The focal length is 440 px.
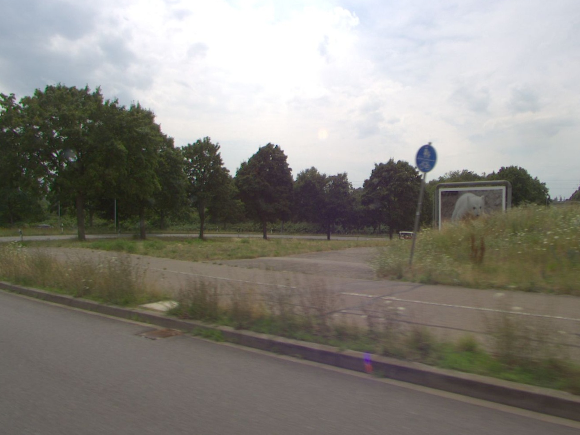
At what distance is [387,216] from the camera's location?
2698 inches

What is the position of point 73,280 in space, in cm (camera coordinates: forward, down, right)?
(872, 114, -403)

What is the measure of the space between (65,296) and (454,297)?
717 centimetres

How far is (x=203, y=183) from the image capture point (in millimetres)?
59309

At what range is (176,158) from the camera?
49.2 m

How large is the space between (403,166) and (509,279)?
65.1 meters

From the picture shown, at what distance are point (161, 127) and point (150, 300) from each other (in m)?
46.5

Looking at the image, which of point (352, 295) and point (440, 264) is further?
point (440, 264)

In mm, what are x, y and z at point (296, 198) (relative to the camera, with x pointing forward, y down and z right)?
(68096, -2796, 1115)

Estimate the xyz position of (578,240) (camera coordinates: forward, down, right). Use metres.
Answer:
(10.61, 0.58, 7.54)

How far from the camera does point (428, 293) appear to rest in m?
7.44

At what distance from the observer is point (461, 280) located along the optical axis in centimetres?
815

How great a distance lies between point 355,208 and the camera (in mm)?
66295

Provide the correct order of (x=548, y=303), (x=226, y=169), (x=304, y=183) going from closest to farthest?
(x=548, y=303) < (x=226, y=169) < (x=304, y=183)

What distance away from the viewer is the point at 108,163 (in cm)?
4042

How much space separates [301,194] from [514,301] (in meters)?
61.4

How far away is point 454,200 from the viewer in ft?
146

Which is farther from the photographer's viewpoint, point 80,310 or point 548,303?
point 80,310

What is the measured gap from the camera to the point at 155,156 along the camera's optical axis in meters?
40.2

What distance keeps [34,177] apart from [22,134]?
818cm

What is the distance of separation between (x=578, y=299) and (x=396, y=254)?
189 inches

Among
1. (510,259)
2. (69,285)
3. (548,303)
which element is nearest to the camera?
(548,303)
